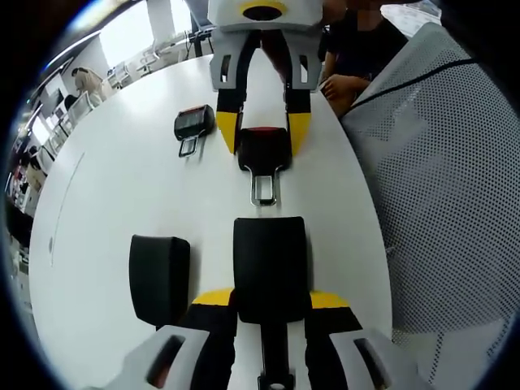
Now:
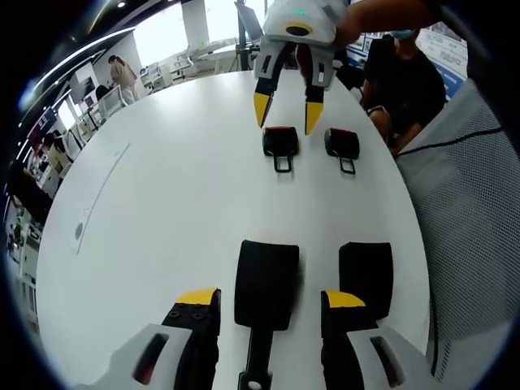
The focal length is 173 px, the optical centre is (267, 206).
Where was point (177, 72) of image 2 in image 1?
[144, 68]
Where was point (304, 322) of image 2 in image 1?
hidden
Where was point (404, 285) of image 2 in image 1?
[350, 276]
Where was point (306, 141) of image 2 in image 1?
hidden
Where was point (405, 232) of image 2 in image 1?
[351, 204]
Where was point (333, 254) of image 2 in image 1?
hidden
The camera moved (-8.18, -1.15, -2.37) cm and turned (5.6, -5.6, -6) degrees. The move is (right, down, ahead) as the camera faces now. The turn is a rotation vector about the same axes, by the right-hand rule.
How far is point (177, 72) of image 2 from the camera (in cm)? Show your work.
Match in image 1: (144, 68)
Lens distortion: too large to triangulate
Estimated depth ≈ 250.2 cm
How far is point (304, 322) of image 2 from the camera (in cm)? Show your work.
Match in image 1: hidden, so can't triangulate
Estimated depth ≈ 13.1 cm
